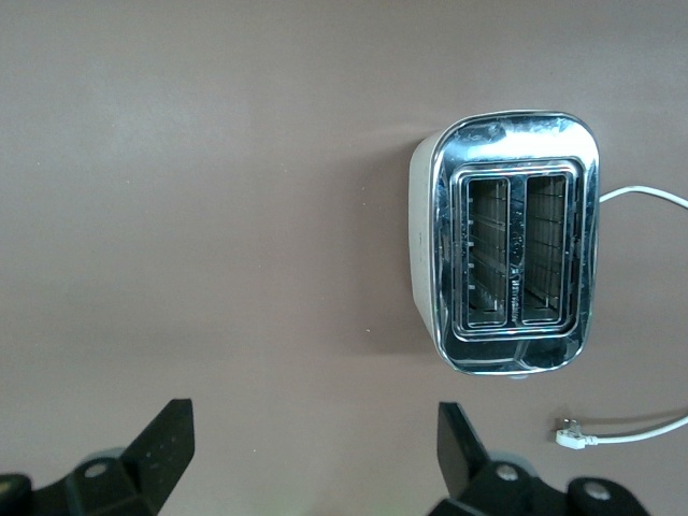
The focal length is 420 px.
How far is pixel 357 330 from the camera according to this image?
0.583m

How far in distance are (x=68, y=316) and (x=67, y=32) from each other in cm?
37.1

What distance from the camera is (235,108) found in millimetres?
527

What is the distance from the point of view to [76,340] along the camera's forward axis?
585mm

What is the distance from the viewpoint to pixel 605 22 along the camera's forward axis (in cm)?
50.6

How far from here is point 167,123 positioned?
1.742 feet

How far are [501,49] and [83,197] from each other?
57.3 centimetres

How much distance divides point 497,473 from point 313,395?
526 mm

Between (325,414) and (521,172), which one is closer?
(521,172)

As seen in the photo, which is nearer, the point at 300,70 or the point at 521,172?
the point at 521,172

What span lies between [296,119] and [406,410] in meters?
0.433

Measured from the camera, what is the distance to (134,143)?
0.536 meters

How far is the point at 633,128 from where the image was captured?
52.9 centimetres

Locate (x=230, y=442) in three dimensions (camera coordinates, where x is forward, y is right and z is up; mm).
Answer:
(616, -173, -272)

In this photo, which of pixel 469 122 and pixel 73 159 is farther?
pixel 73 159

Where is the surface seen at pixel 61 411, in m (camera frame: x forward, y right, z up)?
(0.606, -0.419, -0.223)

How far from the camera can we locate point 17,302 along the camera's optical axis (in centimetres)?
57.5
